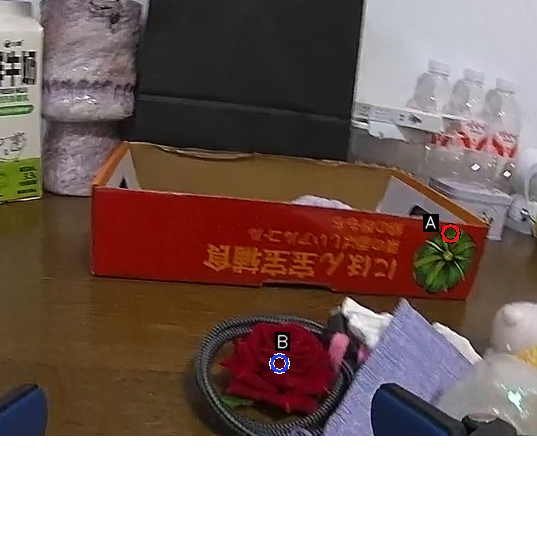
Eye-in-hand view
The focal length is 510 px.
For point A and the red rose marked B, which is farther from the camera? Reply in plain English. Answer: Ranking point A and the red rose marked B by depth, the farther comes out as point A.
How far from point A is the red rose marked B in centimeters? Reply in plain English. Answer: From the red rose marked B to point A it is 22.6 centimetres.
